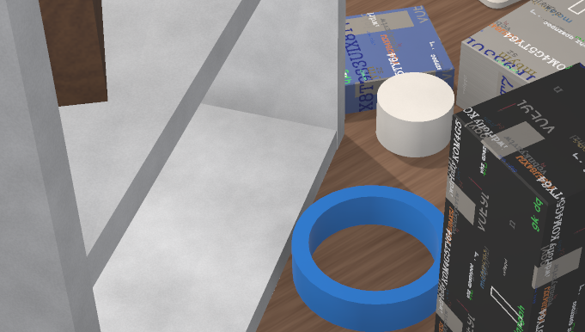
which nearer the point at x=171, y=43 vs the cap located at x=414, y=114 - The point at x=171, y=43.
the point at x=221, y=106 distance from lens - 33.3 inches.
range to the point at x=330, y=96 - 31.9 inches.
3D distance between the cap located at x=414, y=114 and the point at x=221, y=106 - 5.1 inches.
